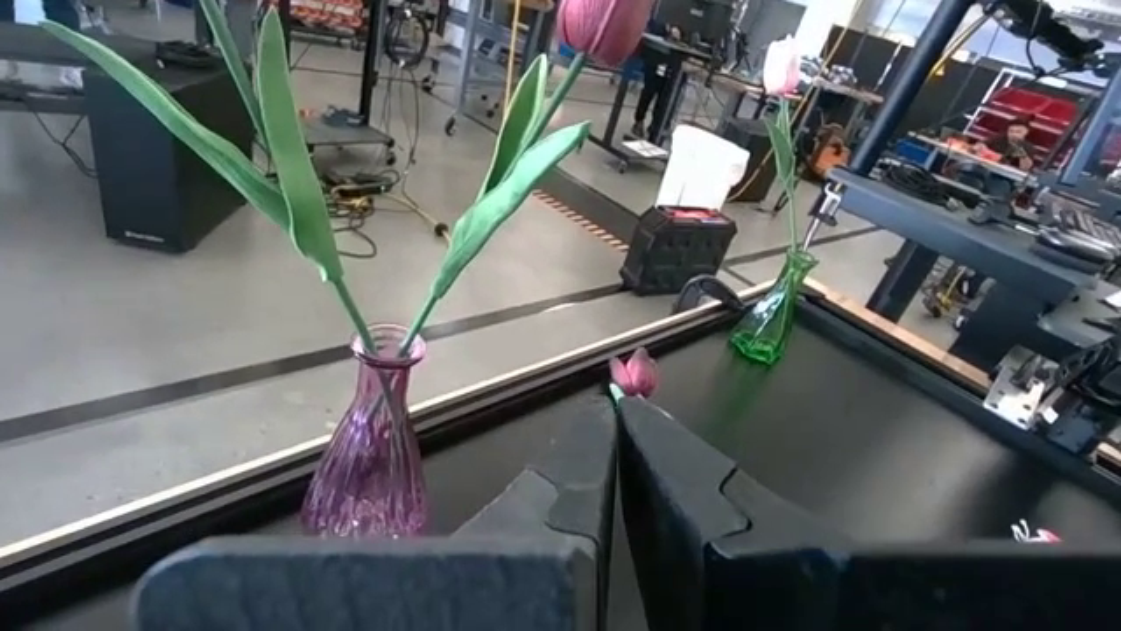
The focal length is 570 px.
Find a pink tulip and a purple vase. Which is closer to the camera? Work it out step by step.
Pink tulip: pixel (605, 32), depth ≈ 19.9 cm
Purple vase: pixel (368, 498), depth ≈ 29.5 cm
Compare the depths: 19.9 < 29.5
Closer: pink tulip
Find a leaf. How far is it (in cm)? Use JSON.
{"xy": [309, 221], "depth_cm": 22.6}
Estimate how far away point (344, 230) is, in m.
2.44
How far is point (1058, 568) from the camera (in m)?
0.04
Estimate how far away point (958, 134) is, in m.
4.93
